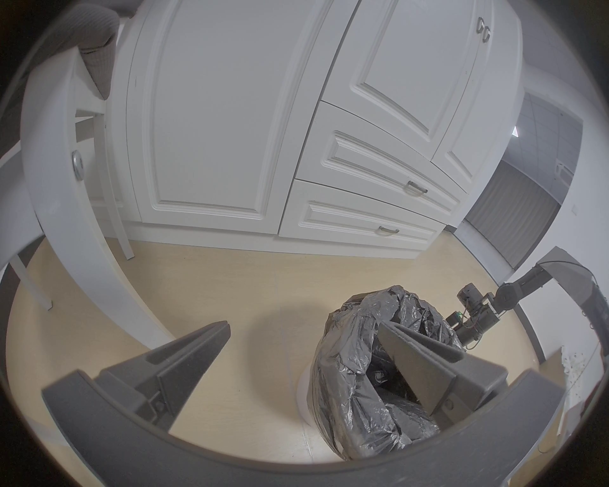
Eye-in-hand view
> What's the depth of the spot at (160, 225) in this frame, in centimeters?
37.6 cm.
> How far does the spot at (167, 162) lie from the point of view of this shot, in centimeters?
27.4 cm.
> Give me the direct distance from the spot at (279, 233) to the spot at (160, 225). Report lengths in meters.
0.355 m.
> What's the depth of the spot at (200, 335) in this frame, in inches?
2.7 in.
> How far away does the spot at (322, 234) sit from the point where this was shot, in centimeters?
52.3 cm.
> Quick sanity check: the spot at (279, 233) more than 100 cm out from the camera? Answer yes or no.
No.
